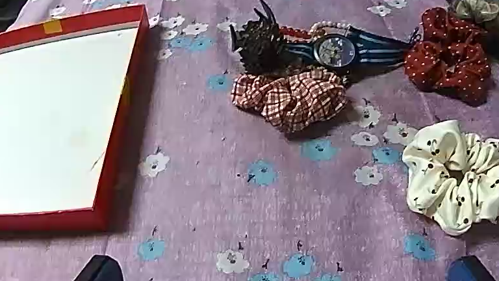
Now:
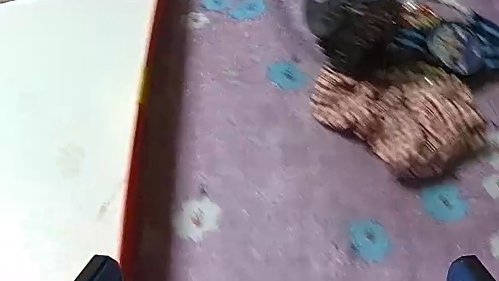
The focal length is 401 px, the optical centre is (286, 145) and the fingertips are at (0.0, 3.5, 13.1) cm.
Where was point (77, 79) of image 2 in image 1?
[84, 92]
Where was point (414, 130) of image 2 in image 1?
[286, 100]
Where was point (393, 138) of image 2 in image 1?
[272, 104]
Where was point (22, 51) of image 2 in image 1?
[46, 77]
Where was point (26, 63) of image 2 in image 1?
[49, 84]
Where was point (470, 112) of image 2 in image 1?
[329, 86]
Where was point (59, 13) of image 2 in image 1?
[71, 53]
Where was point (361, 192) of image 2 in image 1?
[260, 145]
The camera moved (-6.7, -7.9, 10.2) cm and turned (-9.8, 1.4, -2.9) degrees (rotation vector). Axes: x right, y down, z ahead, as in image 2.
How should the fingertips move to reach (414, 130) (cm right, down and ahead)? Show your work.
Same point in image 1: (286, 100)
Lens distortion: small
With the camera's turn undone = (286, 100) rotated by (9.8, -1.4, 2.9) degrees = (280, 28)
Parallax in x = 280 - 414 = -134 px
Pixels from centre = 280 - 286 = -6 px
Depth = (focal length * move right - pixels from centre * move ahead) / parallax = (401 * (-6.7) - (-6) * 10.2) / (-134) = (-2686.7 - (-61.2)) / (-134) = -2625.5 / (-134) = 19.6 cm
Right of the camera ≈ 6.5 cm
Down from the camera ≈ -0.8 cm
From the fingertips = (right, down, depth) - fingertips = (6.5, -0.8, 19.6) - (0.0, 3.5, 13.1) = (6.5, -4.3, 6.5) cm
Would closing now pinch that exact spot? no
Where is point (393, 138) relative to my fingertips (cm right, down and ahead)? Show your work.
Same point in image 1: (272, 104)
Lens distortion: small
With the camera's turn undone = (272, 104) rotated by (9.8, -1.4, 2.9) degrees = (265, 32)
Parallax in x = 265 - 393 = -128 px
Pixels from centre = 265 - 286 = -21 px
Depth = (focal length * move right - pixels from centre * move ahead) / parallax = (401 * (-6.7) - (-21) * 10.2) / (-128) = (-2686.7 - (-214.2)) / (-128) = -2472.5 / (-128) = 19.3 cm
Right of the camera = (x - centre x) * depth / focal length = (393 - 286) * 19.3 / 401 = 5.1 cm
Down from the camera = (y - centre y) * depth / focal length = (138 - 145) * 19.3 / 401 = -0.3 cm
From the fingertips = (right, down, depth) - fingertips = (5.1, -0.3, 19.3) - (0.0, 3.5, 13.1) = (5.1, -3.8, 6.2) cm
Would closing now pinch that exact spot? no
